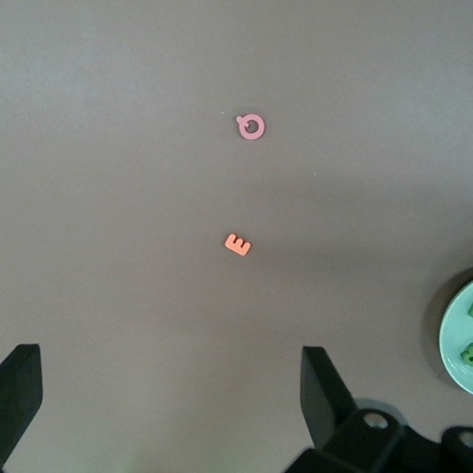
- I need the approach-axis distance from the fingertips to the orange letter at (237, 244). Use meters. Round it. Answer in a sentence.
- In the pointing direction, the distance still to close between the jaws and the orange letter at (237, 244) is 0.44 meters.
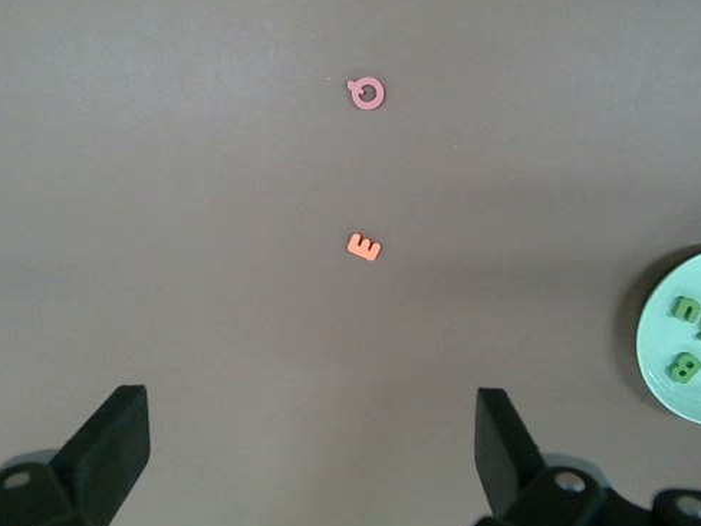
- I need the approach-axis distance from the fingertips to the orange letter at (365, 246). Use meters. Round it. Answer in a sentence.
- In the pointing direction, the distance still to close between the jaws and the orange letter at (365, 246) is 0.43 meters.
